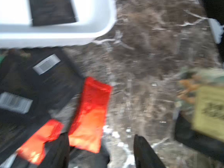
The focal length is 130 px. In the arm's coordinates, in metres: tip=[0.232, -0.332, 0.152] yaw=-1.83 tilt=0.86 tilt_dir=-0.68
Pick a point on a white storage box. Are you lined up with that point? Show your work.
White storage box: pixel (99, 4)
Going straight down, the gripper lands at: (70, 125)
Gap right in the picture ≈ 0.030 m
Gap up in the picture ≈ 0.189 m
Picture right, in the arm's axes = (cos(yaw), sin(yaw)) = (cos(-1.83), sin(-1.83)) = (-0.256, -0.967)
Picture up, in the arm's axes = (-sin(yaw), cos(yaw)) = (0.967, -0.256)
Move = gap right * picture right + gap up * picture up = 0.030 * (-0.256, -0.967) + 0.189 * (0.967, -0.256) = (0.175, -0.077) m
Target = tip + move = (0.232, -0.332) + (0.175, -0.077) = (0.407, -0.409) m
Length of the move = sqrt(0.175^2 + (-0.077)^2) = 0.191 m
Lined up (within 0.02 m)? 0.191 >= 0.02, so no
